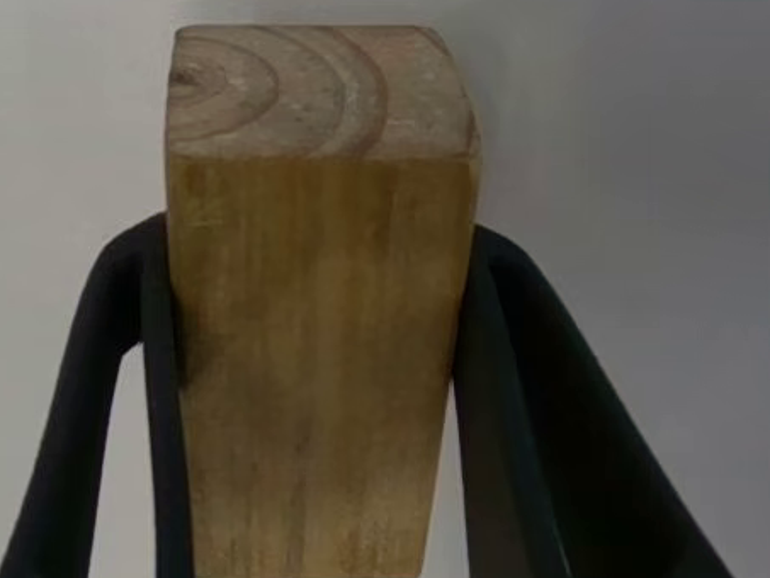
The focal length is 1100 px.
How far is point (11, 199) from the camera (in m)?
0.163
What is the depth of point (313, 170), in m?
0.102
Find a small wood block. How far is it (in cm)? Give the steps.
Position in the image: (318, 114)
Endpoints: (179, 304), (458, 304)
Size in the image = 458 − 179 = 279 px
Physical size ≈ 2.8 cm
Depth = focal length × physical size ÷ size in the image = 1100 × 2.8 ÷ 279 = 11.0 cm
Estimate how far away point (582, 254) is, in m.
0.148
